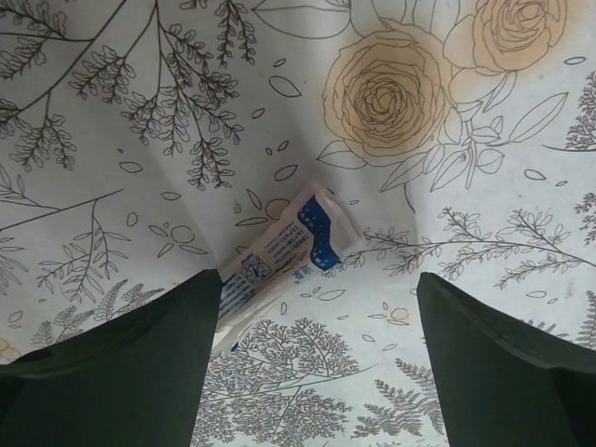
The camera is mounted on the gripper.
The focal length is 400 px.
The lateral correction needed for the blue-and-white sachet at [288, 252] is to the left.
